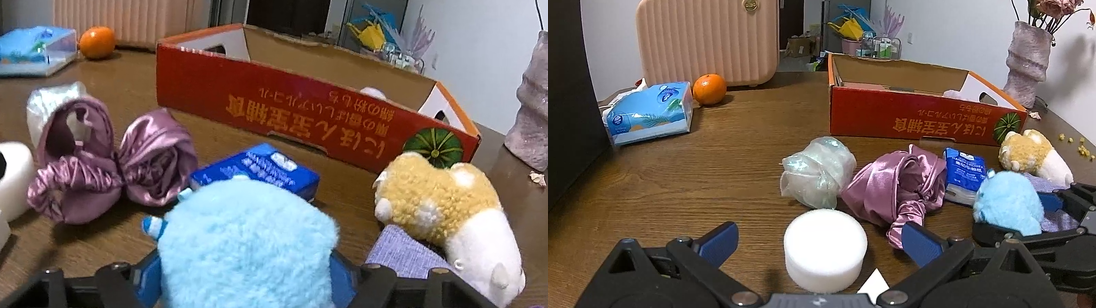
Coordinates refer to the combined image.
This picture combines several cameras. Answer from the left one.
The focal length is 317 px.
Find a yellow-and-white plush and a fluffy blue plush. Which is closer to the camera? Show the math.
Yellow-and-white plush: pixel (445, 209), depth ≈ 18.2 cm
Fluffy blue plush: pixel (245, 251), depth ≈ 11.5 cm
Depths: 11.5 < 18.2
Answer: fluffy blue plush
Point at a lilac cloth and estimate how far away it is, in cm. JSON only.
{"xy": [403, 251], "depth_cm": 15.6}
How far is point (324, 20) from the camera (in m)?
4.221
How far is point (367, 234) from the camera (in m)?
0.212
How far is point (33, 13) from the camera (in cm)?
275.2
